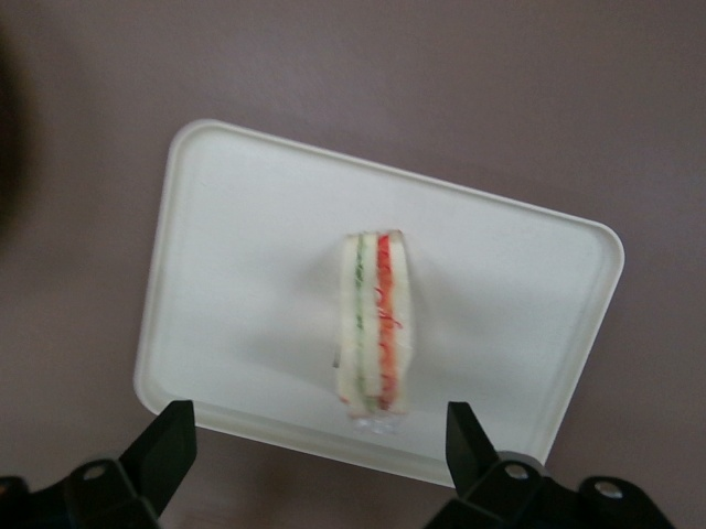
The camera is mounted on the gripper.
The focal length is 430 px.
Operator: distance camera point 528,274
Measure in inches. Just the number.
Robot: 14.2
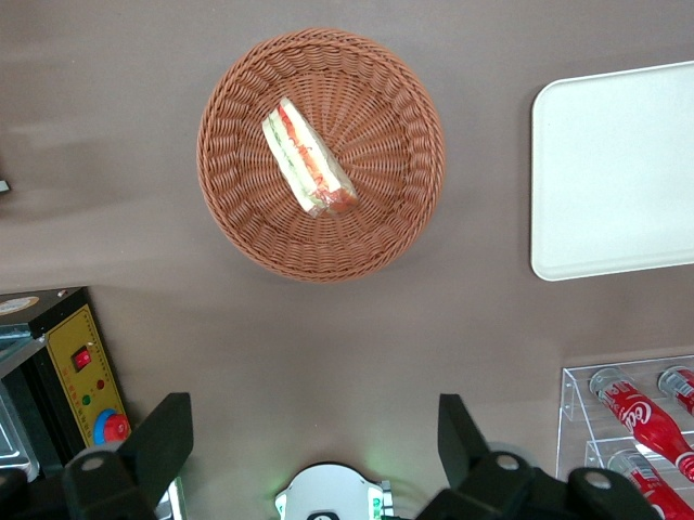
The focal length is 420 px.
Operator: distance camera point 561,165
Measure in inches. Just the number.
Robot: 21.6
